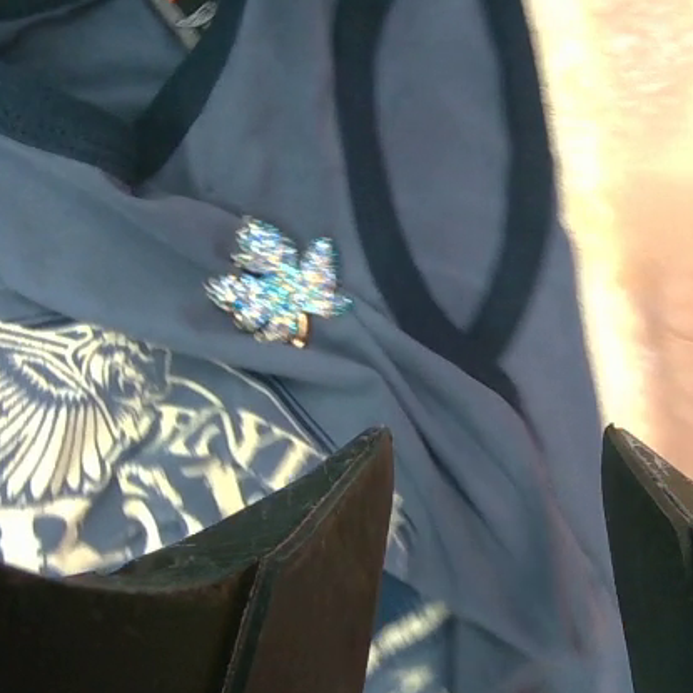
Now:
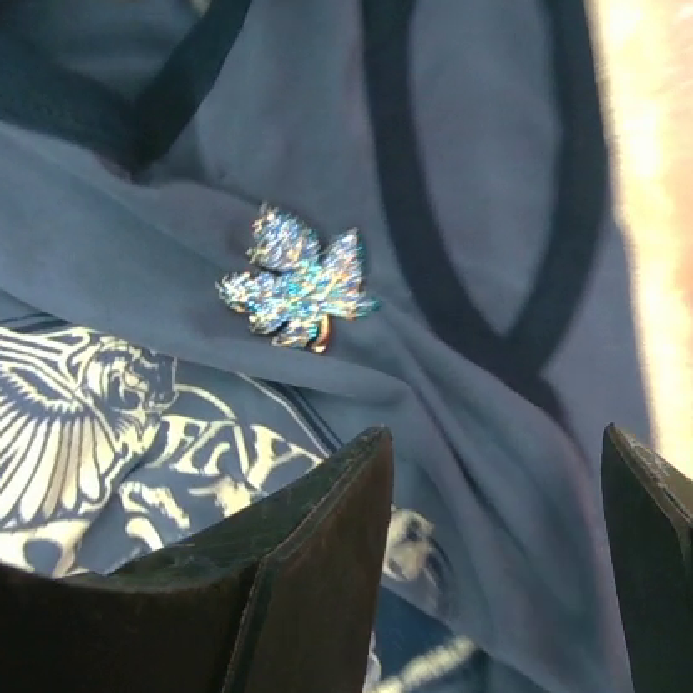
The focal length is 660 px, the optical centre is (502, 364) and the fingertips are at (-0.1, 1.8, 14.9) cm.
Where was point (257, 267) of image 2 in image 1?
[241, 270]
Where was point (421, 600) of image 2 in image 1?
[392, 565]
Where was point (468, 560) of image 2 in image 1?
[433, 527]
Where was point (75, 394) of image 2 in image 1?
[80, 384]
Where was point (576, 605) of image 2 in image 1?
[532, 563]
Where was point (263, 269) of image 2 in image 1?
[247, 273]
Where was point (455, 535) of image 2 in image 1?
[420, 505]
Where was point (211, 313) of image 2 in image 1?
[201, 311]
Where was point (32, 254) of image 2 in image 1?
[44, 259]
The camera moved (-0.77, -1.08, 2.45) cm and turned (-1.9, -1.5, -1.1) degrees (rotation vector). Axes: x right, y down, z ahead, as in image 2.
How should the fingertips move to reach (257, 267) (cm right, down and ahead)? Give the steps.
In image 1: (241, 270)
Lens distortion: small
Without the rotation = (241, 270) rotated by (1.9, 1.5, 1.1) degrees = (261, 244)
Parallax in y = 244 - 267 = -23 px
Pixels from centre = 244 - 364 = -120 px
Depth = (focal length × move down - pixels from centre × move ahead) / parallax = (660 × (-1.08) - (-120) × 2.45) / (-23) = (-712.8 - (-294)) / (-23) = -418.8 / (-23) = 18.2 cm
Right of the camera = (x - centre x) × depth / focal length = (257 - 502) × 18.2 / 660 = -6.8 cm
Down from the camera = (y - centre y) × depth / focal length = (267 - 364) × 18.2 / 660 = -2.7 cm
From the fingertips = (right, down, depth) - fingertips = (-6.8, -2.7, 18.2) - (-0.1, 1.8, 14.9) = (-6.7, -4.5, 3.3) cm
Between the fingers? no
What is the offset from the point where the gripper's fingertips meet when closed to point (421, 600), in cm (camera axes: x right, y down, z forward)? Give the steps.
In image 1: (392, 565)
Lens distortion: small
Without the rotation = (392, 565) rotated by (1.9, 1.5, 1.1) degrees = (407, 539)
Parallax in y = 539 - 600 = -61 px
Pixels from centre = 539 - 364 = 175 px
Depth = (focal length × move down - pixels from centre × move ahead) / parallax = (660 × (-1.08) - 175 × 2.45) / (-61) = (-712.8 - 428.75) / (-61) = -1141.55 / (-61) = 18.7 cm
Right of the camera = (x - centre x) × depth / focal length = (421 - 502) × 18.7 / 660 = -2.3 cm
Down from the camera = (y - centre y) × depth / focal length = (600 - 364) × 18.7 / 660 = 6.7 cm
From the fingertips = (right, down, depth) - fingertips = (-2.3, 6.7, 18.7) - (-0.1, 1.8, 14.9) = (-2.2, 4.9, 3.8) cm
Between the fingers? no
